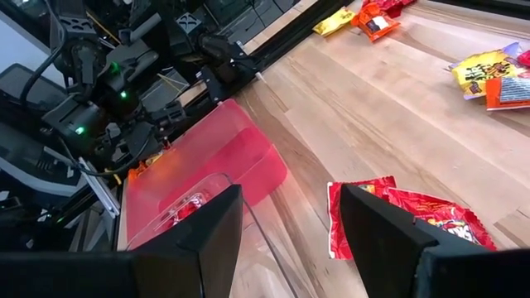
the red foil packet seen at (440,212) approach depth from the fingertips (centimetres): 11.3
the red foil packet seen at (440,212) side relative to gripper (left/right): right
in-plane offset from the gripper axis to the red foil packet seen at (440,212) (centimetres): 14.6 to the right; 8.5 down
